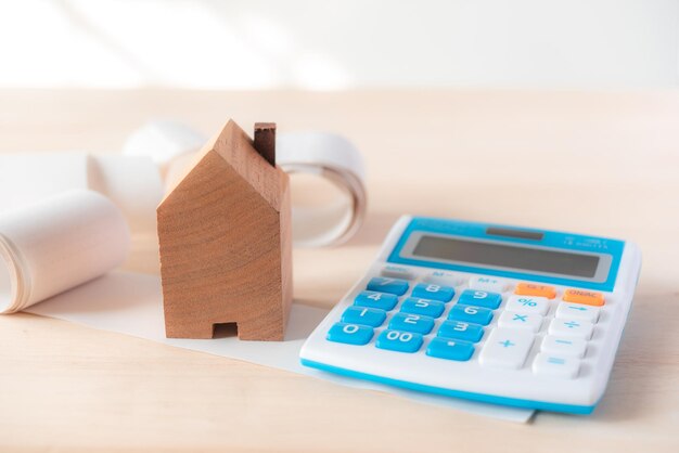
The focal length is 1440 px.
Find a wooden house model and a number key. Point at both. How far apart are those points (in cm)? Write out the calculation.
Wooden house model: pixel (229, 240), depth ≈ 54.3 cm
Number key: pixel (411, 323), depth ≈ 53.6 cm
Offset across the image ≈ 7.5 cm
Depth offset = 54.3 - 53.6 = 0.7 cm
Distance = sqrt(offset across the image^2 + depth offset^2) = sqrt(7.5^2 + 0.7^2) = 7.5 cm
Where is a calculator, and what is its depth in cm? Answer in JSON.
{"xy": [486, 313], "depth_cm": 54.3}
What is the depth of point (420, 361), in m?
0.516
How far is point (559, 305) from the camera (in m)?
0.551
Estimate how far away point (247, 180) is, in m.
0.539
